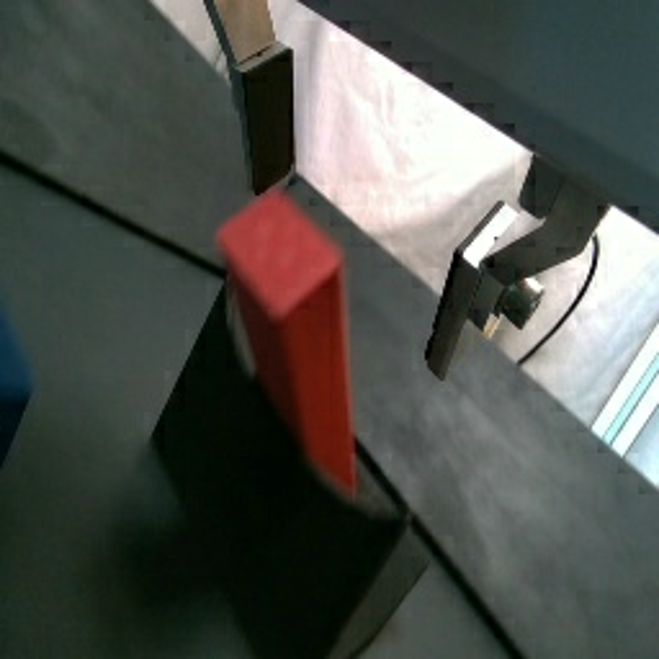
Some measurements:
The depth of the spot at (415, 565) is 8.9 inches.
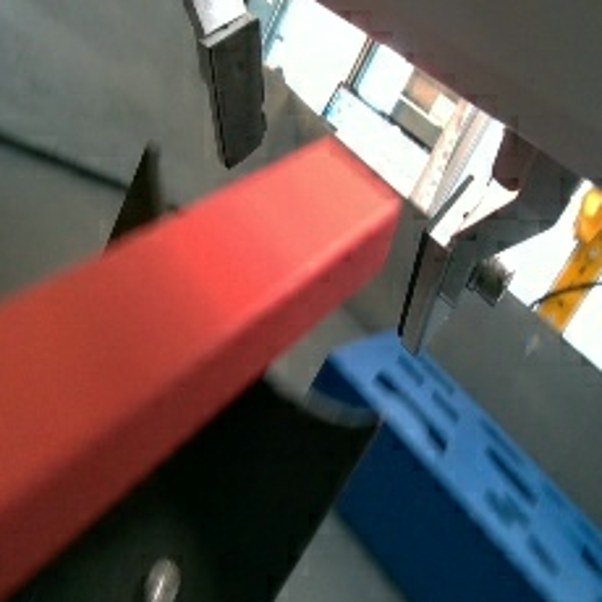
The depth of the spot at (422, 192) is 23.9 inches.
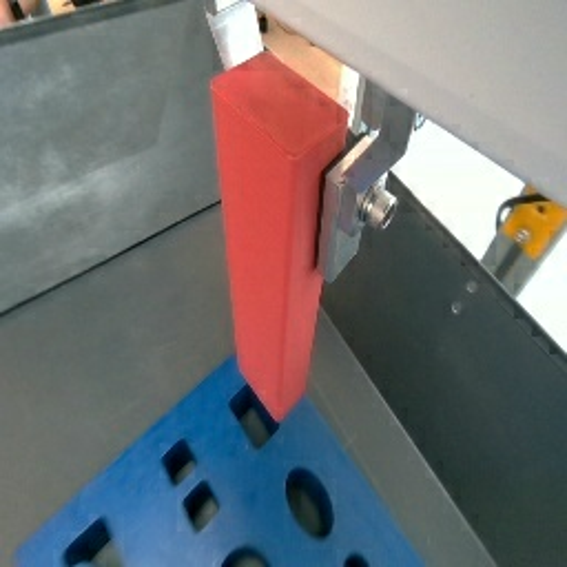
The depth of the spot at (109, 213) is 17.0 inches.
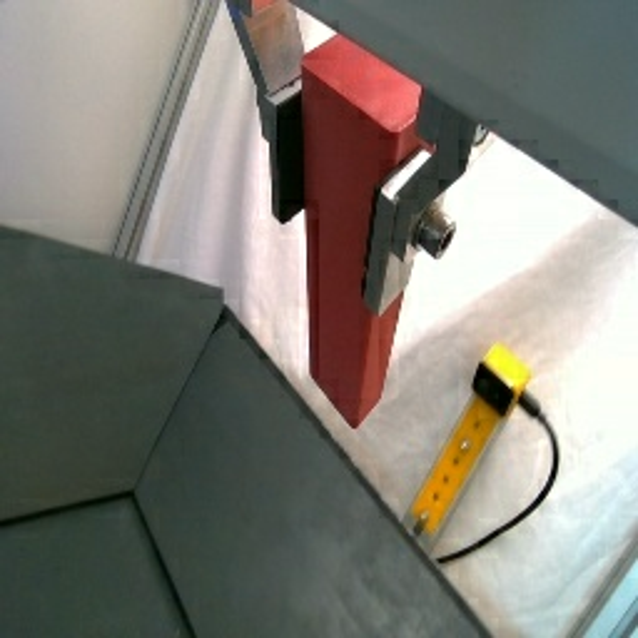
The depth of the spot at (512, 255) is 17.9 inches.
